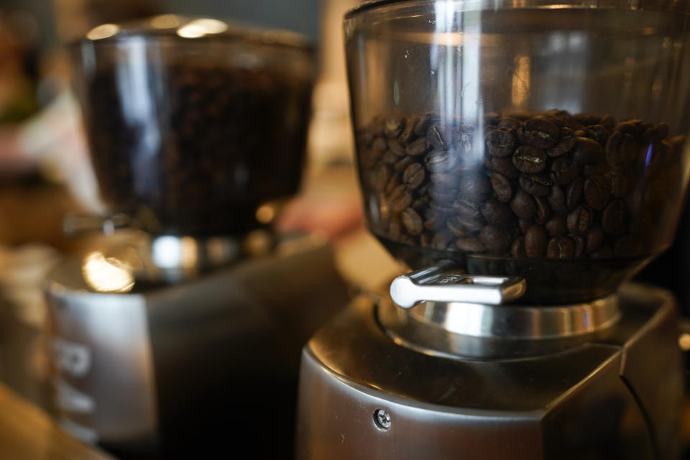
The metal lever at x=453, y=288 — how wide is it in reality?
~1.4 centimeters.

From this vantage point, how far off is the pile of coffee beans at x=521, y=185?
~39.4 centimeters.

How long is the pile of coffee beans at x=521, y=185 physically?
~15.2 centimeters.

